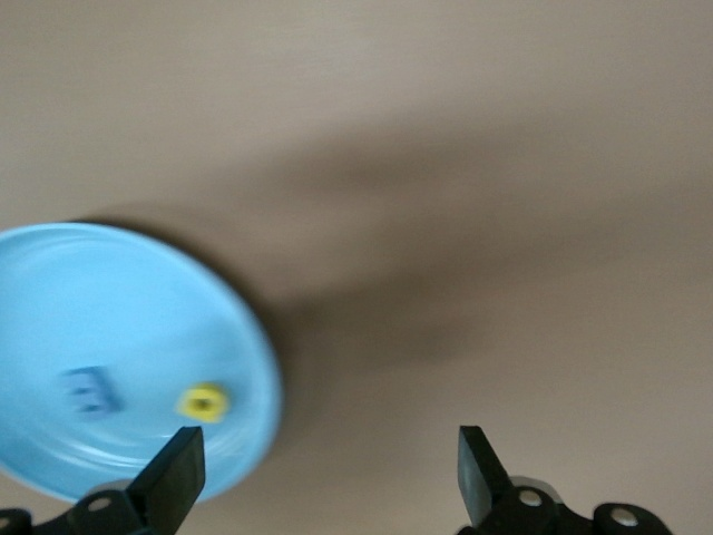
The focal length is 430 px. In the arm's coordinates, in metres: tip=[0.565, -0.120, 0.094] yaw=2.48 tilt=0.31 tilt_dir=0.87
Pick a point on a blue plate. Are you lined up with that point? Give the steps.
Blue plate: pixel (117, 326)
Where the gripper would land: (344, 310)
Error right in the picture ≈ -0.136 m
Error up in the picture ≈ -0.004 m
Picture right, in the arm's axes = (cos(yaw), sin(yaw)) = (cos(2.48), sin(2.48)) = (-0.789, 0.614)
Picture up, in the arm's axes = (-sin(yaw), cos(yaw)) = (-0.614, -0.789)
Move = error right × picture right + error up × picture up = -0.136 × (-0.789, 0.614) + (-0.004) × (-0.614, -0.789) = (0.110, -0.080) m
Target = tip + move = (0.565, -0.120) + (0.110, -0.080) = (0.675, -0.200) m
Distance to move = √(0.110² + (-0.080)²) = 0.136 m
Lined up (within 0.02 m)? 0.136 ≥ 0.02, so no
